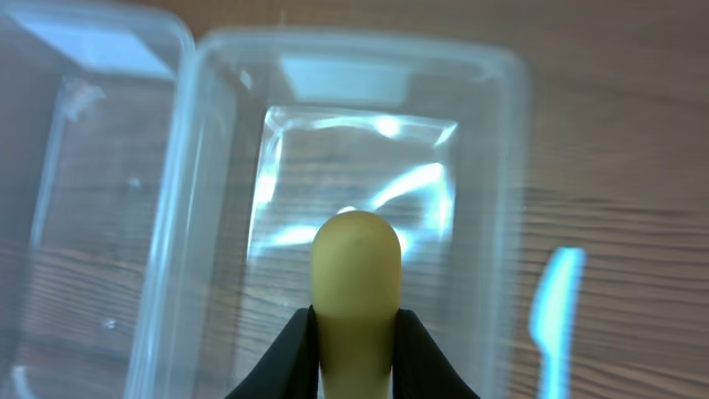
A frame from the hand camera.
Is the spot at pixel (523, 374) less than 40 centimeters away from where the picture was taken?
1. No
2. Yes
2.
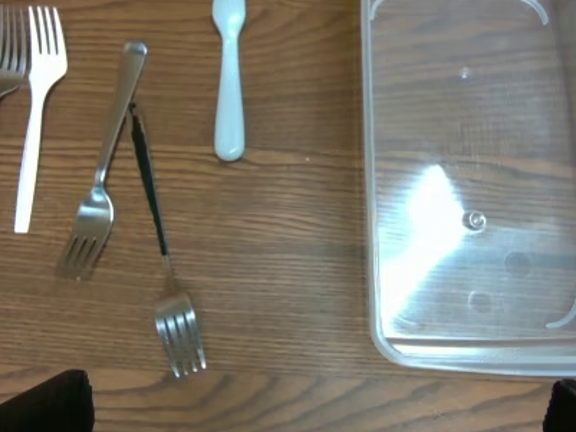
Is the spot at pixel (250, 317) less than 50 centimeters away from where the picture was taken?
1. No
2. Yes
2.
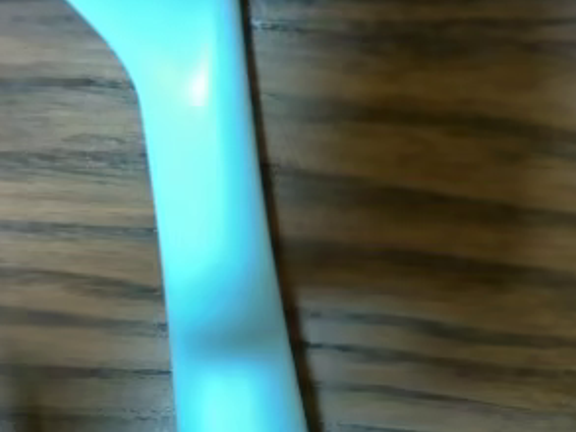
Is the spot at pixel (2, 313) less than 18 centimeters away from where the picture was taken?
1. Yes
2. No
1.
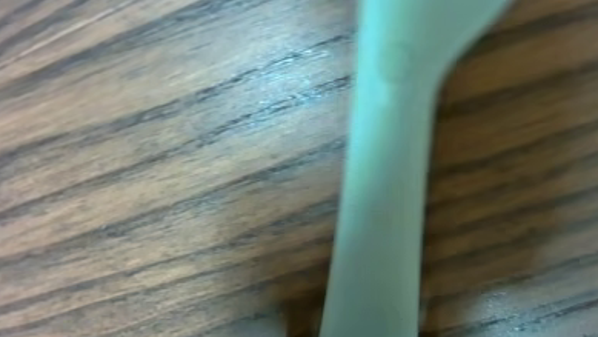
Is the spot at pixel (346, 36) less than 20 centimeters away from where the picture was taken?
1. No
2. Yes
2.
